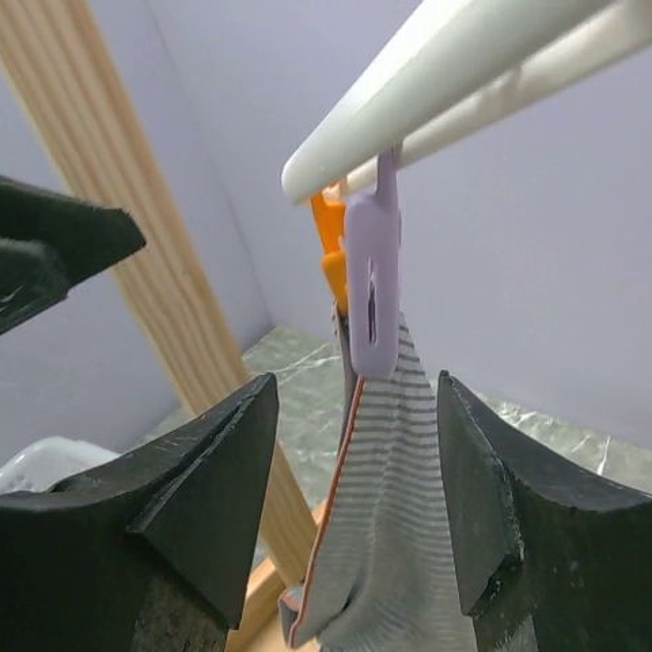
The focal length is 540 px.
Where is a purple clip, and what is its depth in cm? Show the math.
Pixel: (372, 220)
Edge pixels: (347, 264), (398, 264)
Size in pixels = 398 - 347 = 51 px
Physical size: about 1.5 cm
Depth = focal length * physical size / size in pixels = 540 * 1.5 / 51 = 15.9 cm
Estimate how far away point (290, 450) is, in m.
0.661
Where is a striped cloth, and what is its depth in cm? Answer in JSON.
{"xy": [379, 591], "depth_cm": 32.0}
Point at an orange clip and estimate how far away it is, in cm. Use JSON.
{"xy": [328, 211], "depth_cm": 20.4}
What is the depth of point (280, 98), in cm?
60.6
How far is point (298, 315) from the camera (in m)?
0.851
